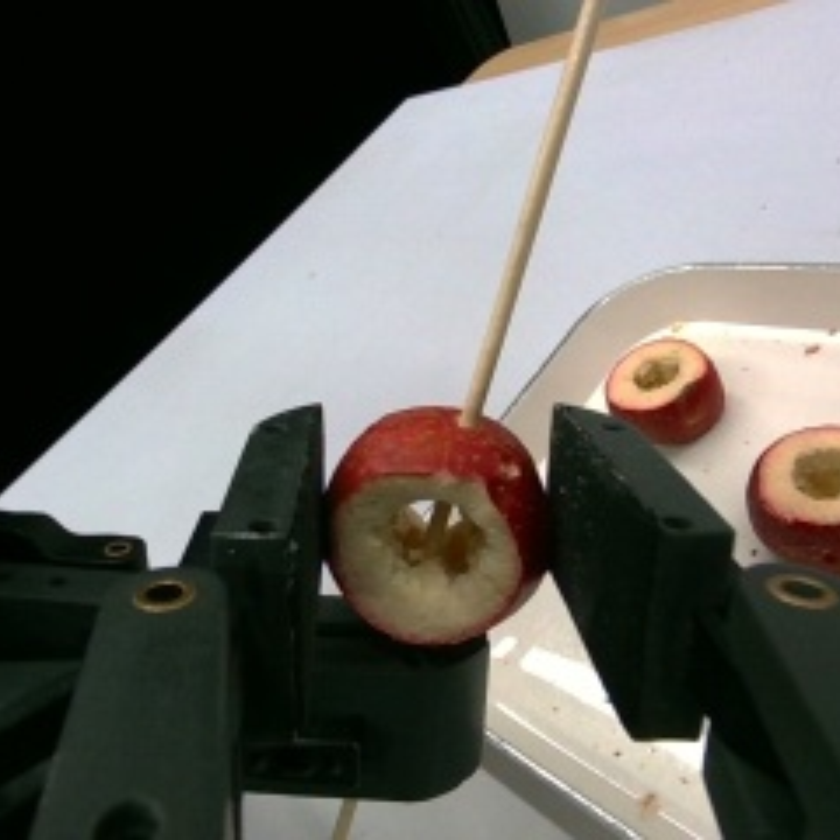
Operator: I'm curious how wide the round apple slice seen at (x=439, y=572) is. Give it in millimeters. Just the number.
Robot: 25
